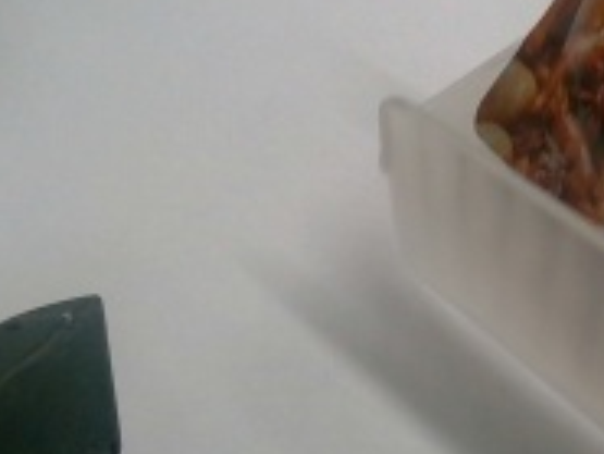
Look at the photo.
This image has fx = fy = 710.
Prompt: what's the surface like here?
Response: plain, smooth and white

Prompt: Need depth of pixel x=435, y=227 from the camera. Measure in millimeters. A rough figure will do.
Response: 224

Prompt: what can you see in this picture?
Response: a whitish plastic container, something with a reddish-brown food-like picture in it, and a dark green gripper finger

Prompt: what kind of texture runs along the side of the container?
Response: faint vertical ridges

